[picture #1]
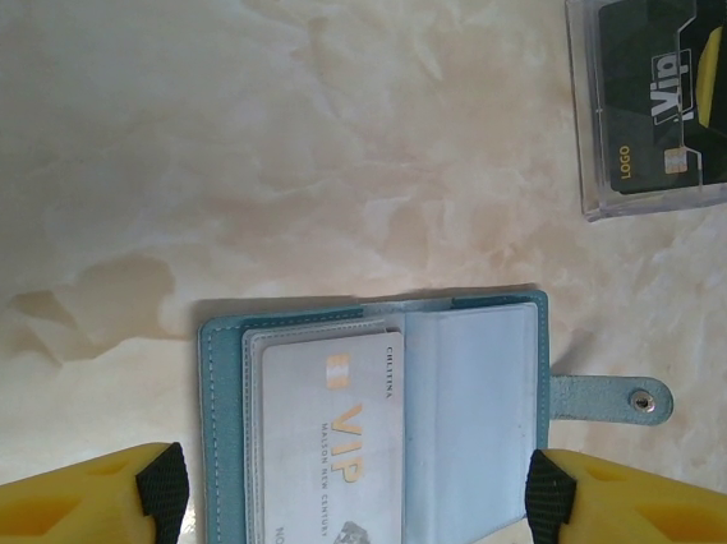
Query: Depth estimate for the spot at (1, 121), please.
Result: Roughly 12.3 centimetres from the viewpoint.
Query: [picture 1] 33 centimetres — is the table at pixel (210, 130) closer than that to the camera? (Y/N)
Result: Y.
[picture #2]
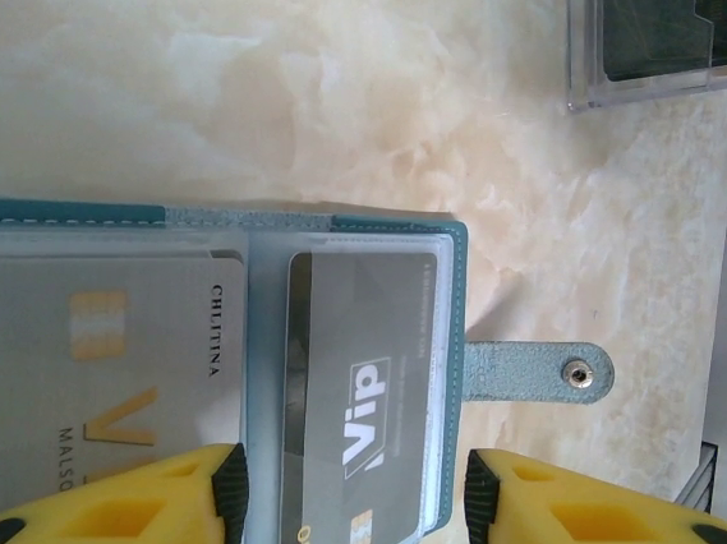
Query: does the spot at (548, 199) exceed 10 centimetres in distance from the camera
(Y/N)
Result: Y.
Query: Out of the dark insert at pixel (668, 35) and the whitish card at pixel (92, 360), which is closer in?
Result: It's the whitish card.
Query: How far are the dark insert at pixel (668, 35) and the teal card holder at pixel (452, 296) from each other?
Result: Approximately 14.3 centimetres.
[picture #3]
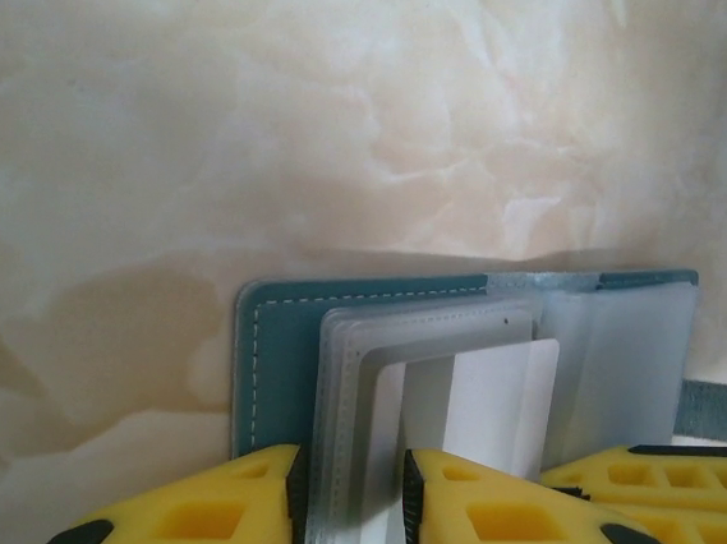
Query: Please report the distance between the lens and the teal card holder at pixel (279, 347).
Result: About 8.9 centimetres from the camera.
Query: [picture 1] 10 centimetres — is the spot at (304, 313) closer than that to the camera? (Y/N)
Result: N.
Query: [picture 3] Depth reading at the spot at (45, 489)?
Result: 7.3 centimetres, roughly.
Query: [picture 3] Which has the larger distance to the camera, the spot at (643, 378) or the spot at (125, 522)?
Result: My answer is the spot at (643, 378).
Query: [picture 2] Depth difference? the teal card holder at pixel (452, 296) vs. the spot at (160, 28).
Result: I'd say 6.2 centimetres.
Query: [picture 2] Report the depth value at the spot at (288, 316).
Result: It's 10.8 centimetres away.
